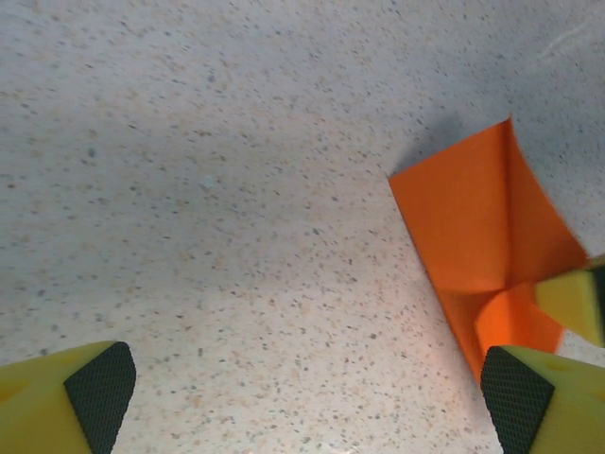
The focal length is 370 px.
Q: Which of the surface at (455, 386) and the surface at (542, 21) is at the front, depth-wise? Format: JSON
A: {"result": "surface at (455, 386)"}
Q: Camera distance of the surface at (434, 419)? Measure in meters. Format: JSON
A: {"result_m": 0.230}
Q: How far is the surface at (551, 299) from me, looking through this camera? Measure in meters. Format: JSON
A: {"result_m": 0.188}
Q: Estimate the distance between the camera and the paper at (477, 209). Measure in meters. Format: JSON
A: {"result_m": 0.237}
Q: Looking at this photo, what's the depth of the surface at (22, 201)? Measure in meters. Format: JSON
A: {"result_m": 0.187}
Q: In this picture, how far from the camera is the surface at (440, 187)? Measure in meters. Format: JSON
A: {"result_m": 0.246}
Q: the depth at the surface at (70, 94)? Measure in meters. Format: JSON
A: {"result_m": 0.206}
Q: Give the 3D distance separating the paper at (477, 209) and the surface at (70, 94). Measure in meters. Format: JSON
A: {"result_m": 0.255}
